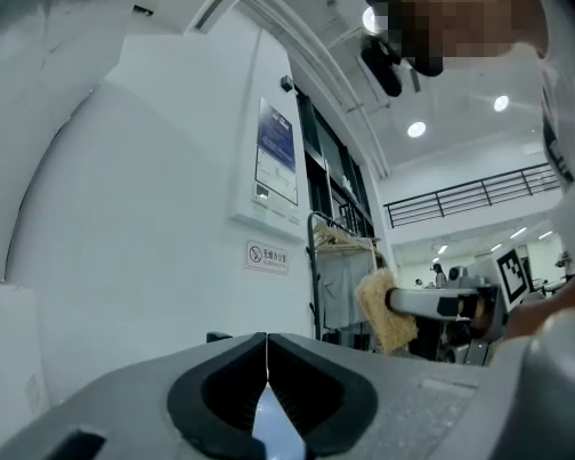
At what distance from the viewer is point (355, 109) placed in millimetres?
3443

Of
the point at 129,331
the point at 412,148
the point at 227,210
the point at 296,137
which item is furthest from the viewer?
the point at 412,148

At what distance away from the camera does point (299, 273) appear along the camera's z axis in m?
0.83

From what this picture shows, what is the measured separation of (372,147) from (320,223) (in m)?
4.61

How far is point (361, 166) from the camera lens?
189.15 inches

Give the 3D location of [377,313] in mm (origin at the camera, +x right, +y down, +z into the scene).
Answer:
(95, 83, 158)

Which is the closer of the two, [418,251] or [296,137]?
[296,137]

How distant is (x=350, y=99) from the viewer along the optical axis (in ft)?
10.76

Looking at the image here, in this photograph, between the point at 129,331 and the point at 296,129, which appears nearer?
the point at 129,331

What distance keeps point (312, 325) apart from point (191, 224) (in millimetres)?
722

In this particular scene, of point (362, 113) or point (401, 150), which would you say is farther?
point (401, 150)

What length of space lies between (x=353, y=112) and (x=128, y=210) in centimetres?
458.0

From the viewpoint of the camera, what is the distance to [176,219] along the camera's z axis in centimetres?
43.8

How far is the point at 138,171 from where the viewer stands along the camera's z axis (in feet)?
1.22

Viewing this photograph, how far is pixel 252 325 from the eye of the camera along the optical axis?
0.54 m

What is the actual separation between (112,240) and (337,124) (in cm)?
436.6

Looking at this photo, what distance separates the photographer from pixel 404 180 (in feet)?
16.29

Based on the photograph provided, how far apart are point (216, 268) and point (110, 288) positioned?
302 mm

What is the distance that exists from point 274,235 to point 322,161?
1.80 meters

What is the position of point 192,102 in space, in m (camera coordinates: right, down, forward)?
(-0.375, -0.547, 0.575)

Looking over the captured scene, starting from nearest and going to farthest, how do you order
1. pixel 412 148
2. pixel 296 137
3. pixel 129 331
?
1. pixel 129 331
2. pixel 296 137
3. pixel 412 148

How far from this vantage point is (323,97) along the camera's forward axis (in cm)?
303.0

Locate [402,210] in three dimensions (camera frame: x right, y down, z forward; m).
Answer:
(3.490, -0.646, 4.879)
